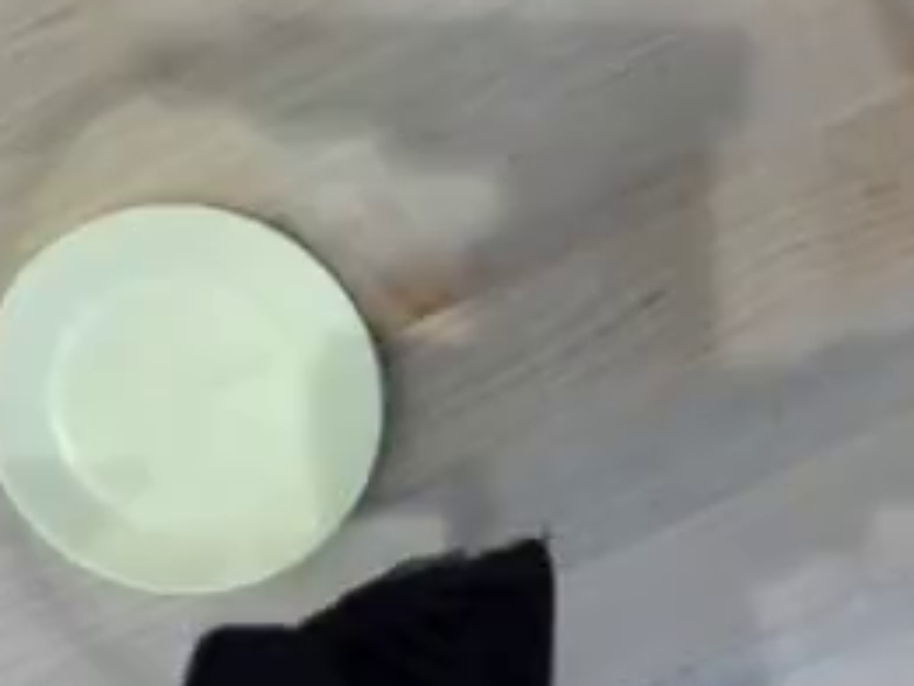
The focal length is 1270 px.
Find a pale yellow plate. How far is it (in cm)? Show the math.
Position in the image: (183, 404)
Edge pixels: (180, 204), (180, 593)
Size in pixels = 593 - 204 = 389 px
Real size: about 11.6 cm
Distance = focal length * real size / size in pixels = 1270 * 11.6 / 389 = 37.9 cm
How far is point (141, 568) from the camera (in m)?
0.39
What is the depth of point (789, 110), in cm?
38.4
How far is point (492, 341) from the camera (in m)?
0.39
